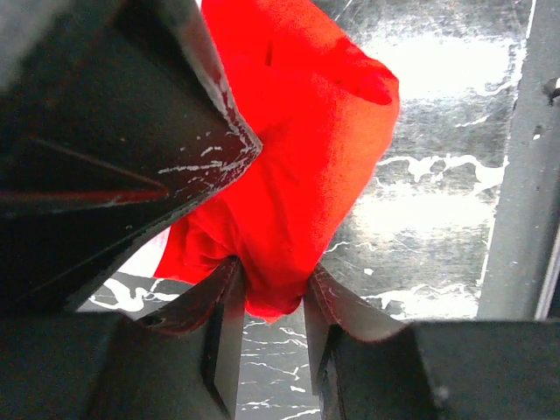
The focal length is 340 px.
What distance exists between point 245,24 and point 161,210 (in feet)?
0.238

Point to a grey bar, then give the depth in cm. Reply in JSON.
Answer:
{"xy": [516, 175], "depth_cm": 15.8}

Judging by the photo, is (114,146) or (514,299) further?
(514,299)

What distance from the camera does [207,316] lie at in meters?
0.075

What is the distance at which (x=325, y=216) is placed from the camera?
10.5 cm

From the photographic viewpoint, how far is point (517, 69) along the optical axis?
12.6 centimetres

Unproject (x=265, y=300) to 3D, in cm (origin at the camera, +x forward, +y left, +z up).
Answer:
(12.7, 0.6, -3.2)

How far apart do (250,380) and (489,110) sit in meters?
0.180

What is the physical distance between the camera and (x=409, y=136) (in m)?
0.138

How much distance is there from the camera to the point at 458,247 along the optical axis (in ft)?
0.508

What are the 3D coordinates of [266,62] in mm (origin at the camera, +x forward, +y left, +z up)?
(109, 5, 48)

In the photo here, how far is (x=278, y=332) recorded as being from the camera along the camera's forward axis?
0.181 metres

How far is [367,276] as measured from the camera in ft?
0.539

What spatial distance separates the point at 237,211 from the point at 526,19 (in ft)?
0.402

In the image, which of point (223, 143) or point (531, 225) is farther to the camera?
point (531, 225)

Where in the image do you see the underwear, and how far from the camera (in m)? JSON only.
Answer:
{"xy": [297, 149], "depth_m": 0.096}

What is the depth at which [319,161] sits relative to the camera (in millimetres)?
97

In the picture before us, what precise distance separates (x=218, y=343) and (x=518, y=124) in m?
0.154

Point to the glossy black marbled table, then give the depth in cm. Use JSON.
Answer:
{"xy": [437, 220], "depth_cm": 15.1}

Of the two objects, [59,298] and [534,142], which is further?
[534,142]
